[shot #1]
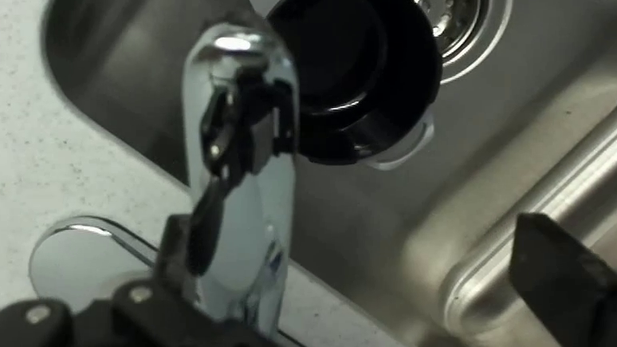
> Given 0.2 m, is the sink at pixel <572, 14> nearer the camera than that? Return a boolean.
false
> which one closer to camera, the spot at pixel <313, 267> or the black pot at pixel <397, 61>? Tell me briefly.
The black pot at pixel <397, 61>.
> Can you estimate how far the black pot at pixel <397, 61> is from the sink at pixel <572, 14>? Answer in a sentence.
It's about 0.141 m.
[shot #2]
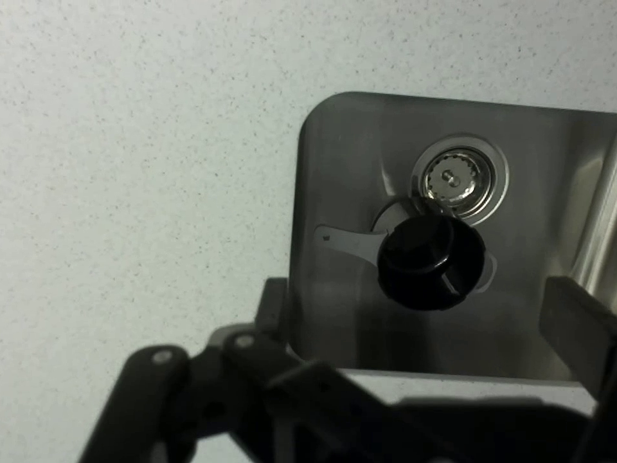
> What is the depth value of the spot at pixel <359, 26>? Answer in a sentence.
It's roughly 0.348 m from the lens.
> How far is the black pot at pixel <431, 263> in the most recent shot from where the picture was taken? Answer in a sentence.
The black pot at pixel <431, 263> in the most recent shot sits about 0.509 m away.
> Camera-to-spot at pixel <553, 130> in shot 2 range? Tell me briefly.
Maybe 0.518 m.
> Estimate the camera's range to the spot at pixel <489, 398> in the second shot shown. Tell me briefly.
Looks like 0.467 m.
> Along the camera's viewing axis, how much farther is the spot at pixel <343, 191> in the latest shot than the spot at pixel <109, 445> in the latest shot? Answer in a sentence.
The gap is 0.455 m.
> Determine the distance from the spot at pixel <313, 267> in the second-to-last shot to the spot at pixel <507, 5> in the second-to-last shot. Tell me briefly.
Best guess: 0.239 m.
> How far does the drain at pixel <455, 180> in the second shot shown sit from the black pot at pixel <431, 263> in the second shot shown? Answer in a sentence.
They're about 0.117 m apart.
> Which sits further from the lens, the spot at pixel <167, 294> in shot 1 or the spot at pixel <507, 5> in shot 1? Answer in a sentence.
That would be the spot at pixel <507, 5> in shot 1.
